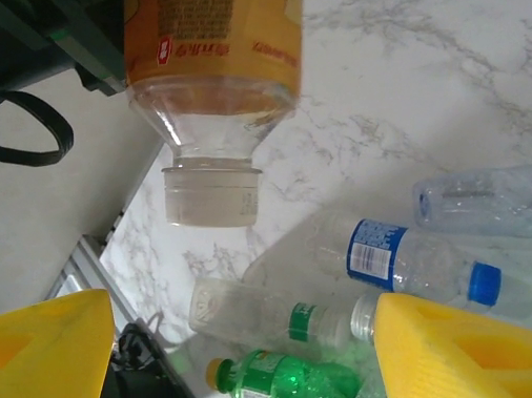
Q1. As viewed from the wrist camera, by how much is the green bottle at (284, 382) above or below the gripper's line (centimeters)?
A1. 26.1 cm down relative to the gripper axis.

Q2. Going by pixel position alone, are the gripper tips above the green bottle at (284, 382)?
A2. Yes.

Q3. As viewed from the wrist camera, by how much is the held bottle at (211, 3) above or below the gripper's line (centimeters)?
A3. 6.2 cm up relative to the gripper axis.

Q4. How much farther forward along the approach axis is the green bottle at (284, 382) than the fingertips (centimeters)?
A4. About 17.5 cm, forward only.

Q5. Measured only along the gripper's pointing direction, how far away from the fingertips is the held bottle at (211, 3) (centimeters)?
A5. 5.2 cm ahead.

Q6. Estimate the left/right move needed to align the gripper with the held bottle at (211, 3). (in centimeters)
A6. My estimate is 0.9 cm left.

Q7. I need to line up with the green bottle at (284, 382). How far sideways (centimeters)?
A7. Best guess: 3.5 cm right.

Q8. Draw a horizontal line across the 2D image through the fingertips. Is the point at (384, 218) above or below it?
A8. The point at (384, 218) appears above the fingertips in the 2D image.

